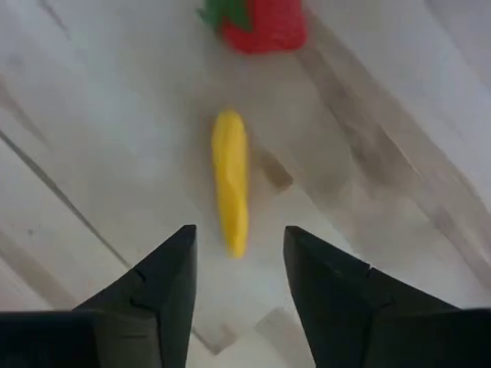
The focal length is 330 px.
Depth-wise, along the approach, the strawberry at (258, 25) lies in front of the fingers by 0.033 meters.
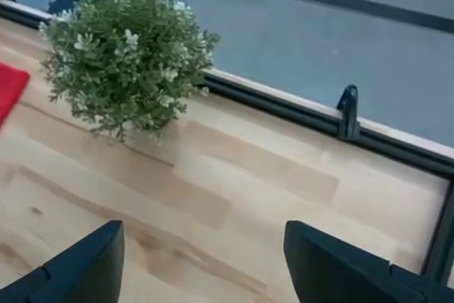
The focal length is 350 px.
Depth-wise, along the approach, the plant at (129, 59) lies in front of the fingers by 0.274 meters.
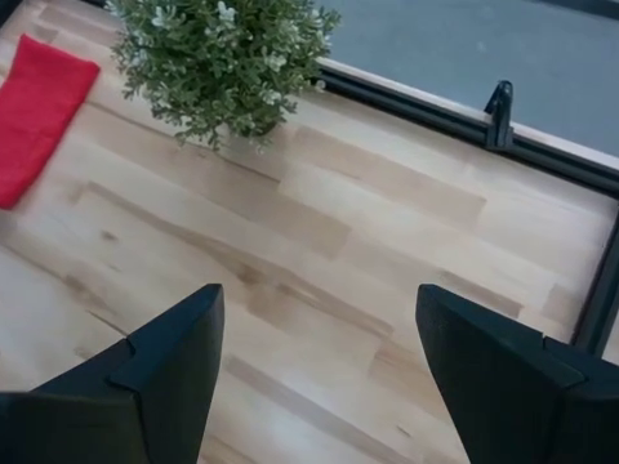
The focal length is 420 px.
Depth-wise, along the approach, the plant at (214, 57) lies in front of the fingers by 0.268 meters.
